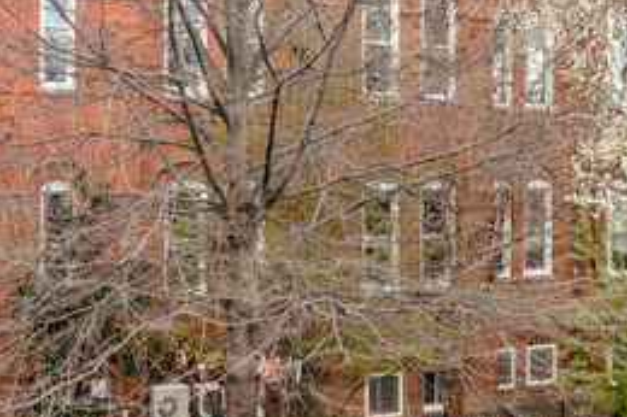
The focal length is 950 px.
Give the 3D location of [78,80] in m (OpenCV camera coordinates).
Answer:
(-3.10, -1.68, 12.31)

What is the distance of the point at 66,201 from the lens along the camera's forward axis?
42.8 feet

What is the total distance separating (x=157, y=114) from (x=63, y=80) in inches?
119

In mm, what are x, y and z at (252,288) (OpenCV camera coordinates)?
(-587, 733, 9120)

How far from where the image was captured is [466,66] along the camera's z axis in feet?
33.3

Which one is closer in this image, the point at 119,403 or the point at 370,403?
the point at 119,403

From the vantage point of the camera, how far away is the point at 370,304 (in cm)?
982

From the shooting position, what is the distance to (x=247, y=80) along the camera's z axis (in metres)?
9.97

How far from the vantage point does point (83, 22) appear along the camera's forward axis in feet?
40.6

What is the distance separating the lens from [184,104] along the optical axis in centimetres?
962

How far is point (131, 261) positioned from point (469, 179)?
24.8ft

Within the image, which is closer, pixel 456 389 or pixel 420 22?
pixel 420 22

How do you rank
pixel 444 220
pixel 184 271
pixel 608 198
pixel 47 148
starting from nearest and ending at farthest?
1. pixel 184 271
2. pixel 47 148
3. pixel 444 220
4. pixel 608 198

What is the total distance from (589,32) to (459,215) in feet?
15.6

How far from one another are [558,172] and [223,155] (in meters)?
10.0

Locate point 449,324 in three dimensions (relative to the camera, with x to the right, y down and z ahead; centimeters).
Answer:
(184, 154, 1335)

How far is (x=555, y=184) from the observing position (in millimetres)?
18973

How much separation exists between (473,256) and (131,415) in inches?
253

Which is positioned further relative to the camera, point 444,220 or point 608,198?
point 608,198

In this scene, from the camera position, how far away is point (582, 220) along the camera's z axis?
15493 mm

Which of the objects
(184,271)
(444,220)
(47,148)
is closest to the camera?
(184,271)

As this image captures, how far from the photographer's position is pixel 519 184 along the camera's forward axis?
54.7 ft

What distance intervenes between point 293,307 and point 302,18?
10.4 feet
